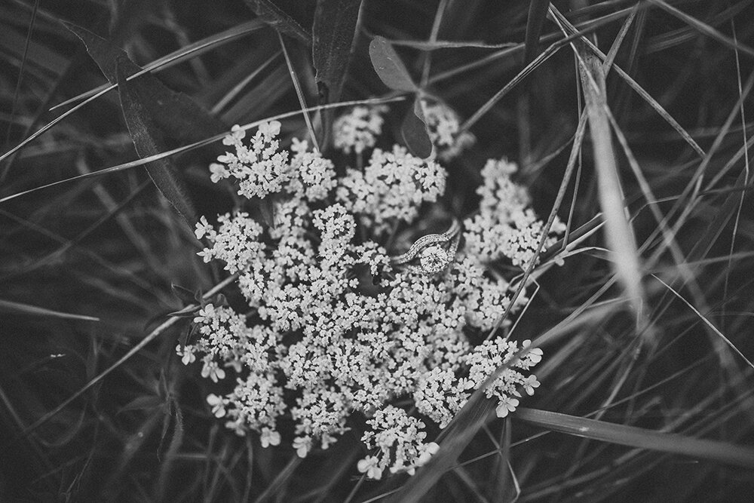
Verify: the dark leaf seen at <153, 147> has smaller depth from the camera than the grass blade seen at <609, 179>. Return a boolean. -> false
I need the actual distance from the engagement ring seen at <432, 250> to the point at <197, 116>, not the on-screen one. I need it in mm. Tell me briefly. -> Approximately 76 millimeters.
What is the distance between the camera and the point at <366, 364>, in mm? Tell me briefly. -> 183 millimeters from the camera.
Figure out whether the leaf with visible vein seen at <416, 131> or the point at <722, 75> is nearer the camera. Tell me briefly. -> The leaf with visible vein seen at <416, 131> is in front.
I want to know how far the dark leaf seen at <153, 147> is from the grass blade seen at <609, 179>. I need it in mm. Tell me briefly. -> Approximately 115 millimeters.
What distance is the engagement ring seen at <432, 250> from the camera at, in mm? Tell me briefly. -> About 183 millimeters.
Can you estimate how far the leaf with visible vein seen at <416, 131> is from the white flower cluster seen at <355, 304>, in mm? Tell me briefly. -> Roughly 51 millimeters.
